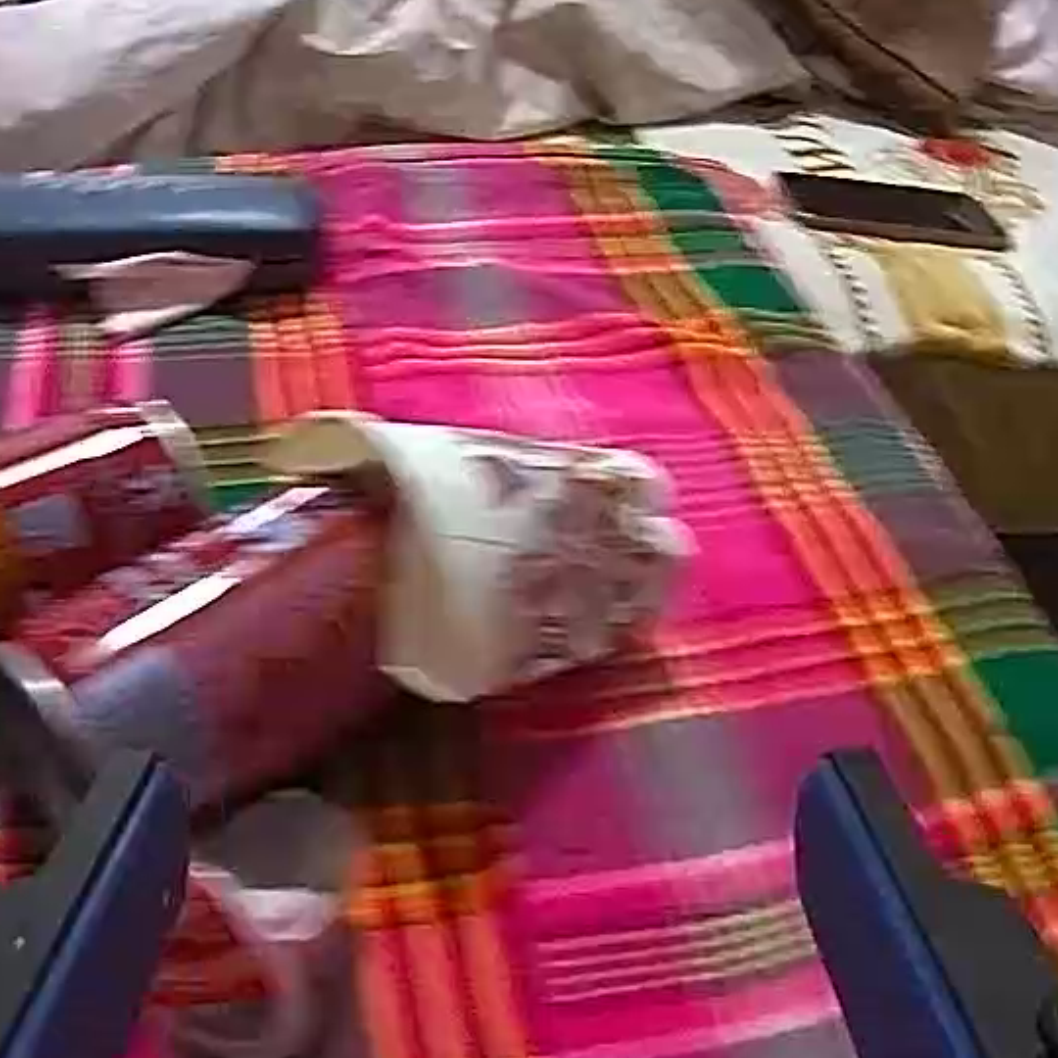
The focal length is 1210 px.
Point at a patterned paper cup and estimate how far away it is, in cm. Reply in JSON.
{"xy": [526, 553], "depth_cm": 23.6}
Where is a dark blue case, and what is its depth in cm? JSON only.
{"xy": [114, 234], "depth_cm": 37.4}
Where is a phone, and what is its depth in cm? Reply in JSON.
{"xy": [898, 210], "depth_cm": 76.8}
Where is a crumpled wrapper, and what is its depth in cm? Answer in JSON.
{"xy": [261, 925], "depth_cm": 18.0}
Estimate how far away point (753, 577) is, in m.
0.307
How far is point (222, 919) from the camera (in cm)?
17.8
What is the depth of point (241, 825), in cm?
20.9
